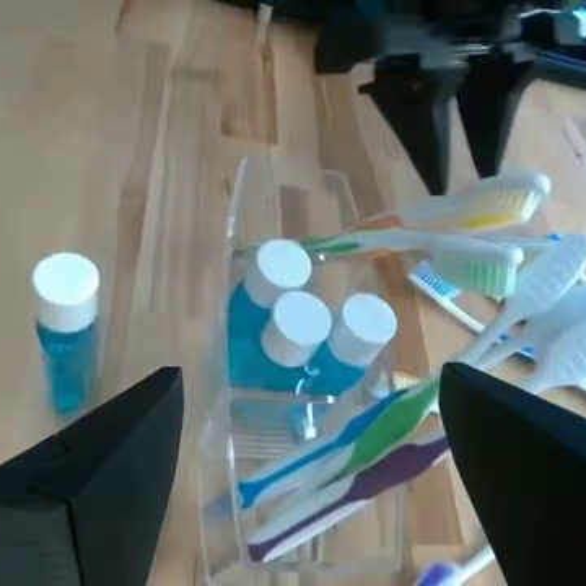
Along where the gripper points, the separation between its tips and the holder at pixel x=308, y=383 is 79 millimetres.
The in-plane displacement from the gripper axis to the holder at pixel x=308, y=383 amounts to 4 millimetres right and 47 millimetres down.
